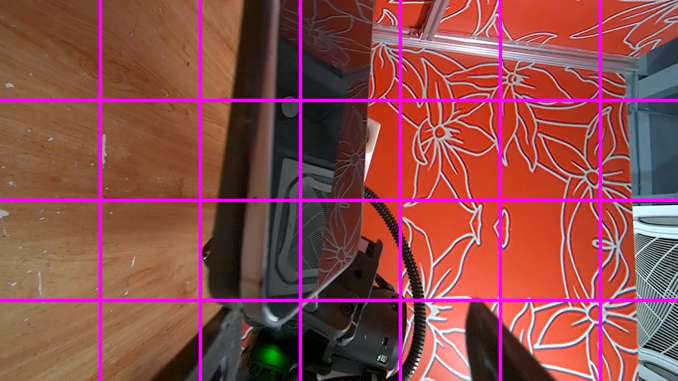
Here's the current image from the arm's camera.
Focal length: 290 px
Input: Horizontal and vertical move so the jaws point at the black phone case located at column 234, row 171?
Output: left: 2.9 cm, up: 5.0 cm
